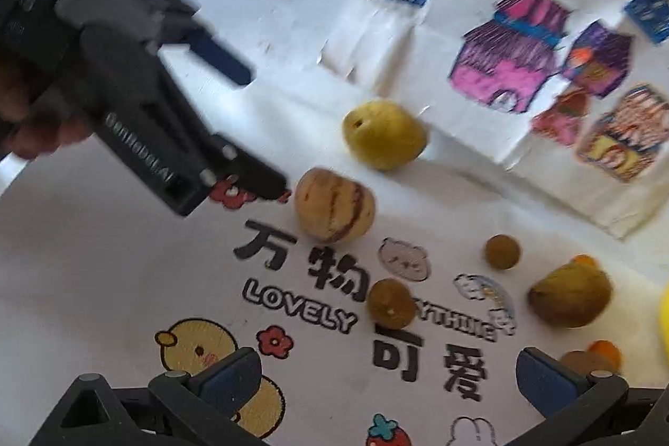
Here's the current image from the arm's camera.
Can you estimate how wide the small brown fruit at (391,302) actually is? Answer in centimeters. I'd estimate 2.7 cm.
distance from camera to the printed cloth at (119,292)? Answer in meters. About 0.168 m from the camera.
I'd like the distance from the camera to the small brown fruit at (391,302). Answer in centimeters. That's 21.7 cm.
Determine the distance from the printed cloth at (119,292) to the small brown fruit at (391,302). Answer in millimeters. The distance is about 148 mm.
